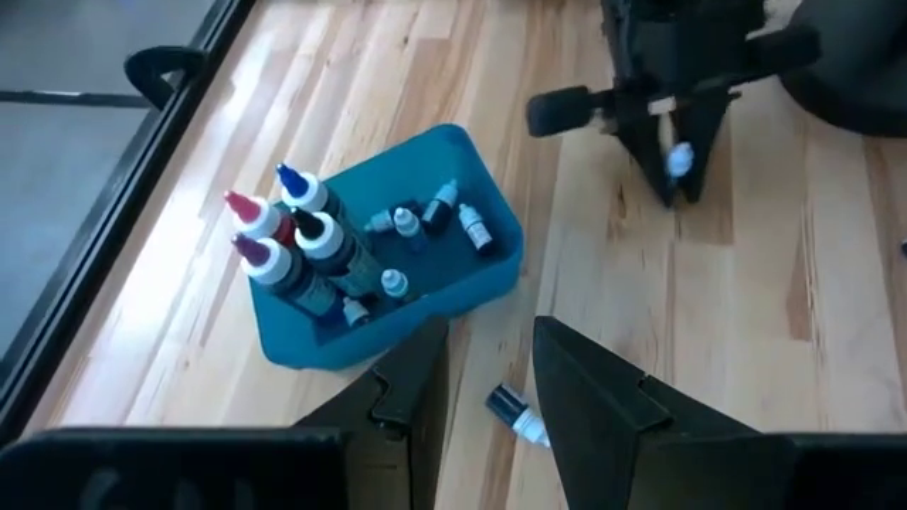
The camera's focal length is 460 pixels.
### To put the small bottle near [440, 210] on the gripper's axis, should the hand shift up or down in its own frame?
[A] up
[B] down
[B]

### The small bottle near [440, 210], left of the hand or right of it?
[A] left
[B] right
[A]

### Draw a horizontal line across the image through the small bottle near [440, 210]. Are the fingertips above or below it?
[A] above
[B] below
[B]

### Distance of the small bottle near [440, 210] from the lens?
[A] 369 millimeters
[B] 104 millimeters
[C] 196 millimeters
[A]

